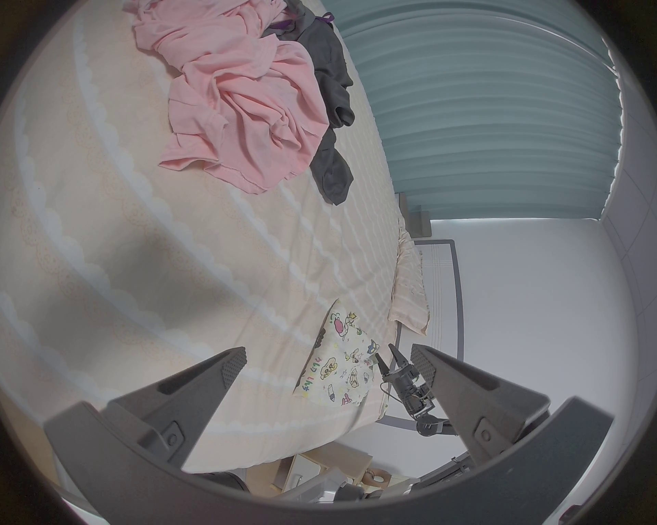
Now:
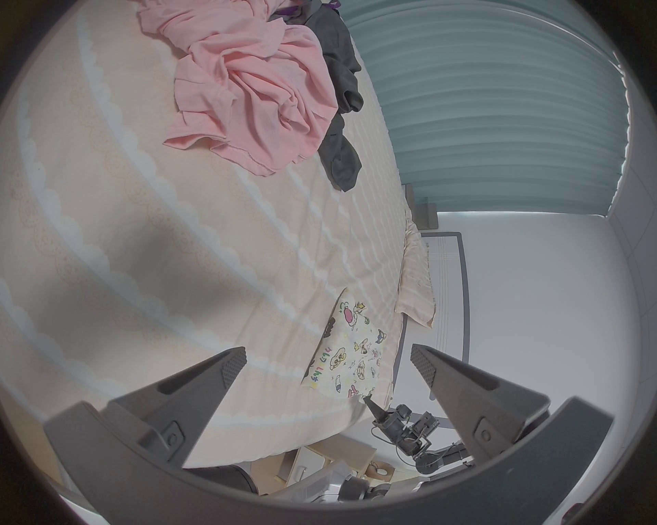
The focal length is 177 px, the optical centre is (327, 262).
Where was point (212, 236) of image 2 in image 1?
[206, 254]
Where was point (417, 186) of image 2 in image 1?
[411, 194]
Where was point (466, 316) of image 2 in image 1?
[460, 323]
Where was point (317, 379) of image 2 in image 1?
[308, 389]
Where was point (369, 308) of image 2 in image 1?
[361, 317]
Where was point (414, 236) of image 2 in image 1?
[408, 244]
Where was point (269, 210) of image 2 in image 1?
[261, 227]
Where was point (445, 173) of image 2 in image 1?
[437, 181]
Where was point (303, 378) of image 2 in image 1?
[295, 388]
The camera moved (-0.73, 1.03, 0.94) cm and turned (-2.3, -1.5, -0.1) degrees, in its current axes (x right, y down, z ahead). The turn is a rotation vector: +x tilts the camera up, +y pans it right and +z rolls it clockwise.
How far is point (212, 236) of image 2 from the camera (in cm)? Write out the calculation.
Same point in image 1: (206, 254)
Lens distortion: too large to triangulate
Depth by eye: about 14.6 cm
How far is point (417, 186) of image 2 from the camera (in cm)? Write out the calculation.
Same point in image 1: (411, 194)
Lens distortion: too large to triangulate
Depth by eye: about 151.2 cm
